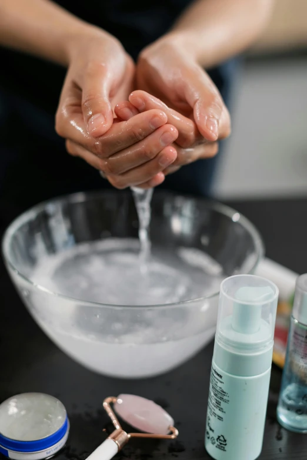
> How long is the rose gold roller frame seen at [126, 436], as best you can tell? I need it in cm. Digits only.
5.8
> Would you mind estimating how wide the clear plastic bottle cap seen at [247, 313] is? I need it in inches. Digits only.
1.6
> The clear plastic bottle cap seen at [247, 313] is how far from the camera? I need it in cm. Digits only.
55.4
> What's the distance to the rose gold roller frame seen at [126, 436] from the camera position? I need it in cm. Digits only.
60.2
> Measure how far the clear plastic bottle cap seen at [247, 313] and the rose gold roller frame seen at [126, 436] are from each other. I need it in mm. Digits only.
138
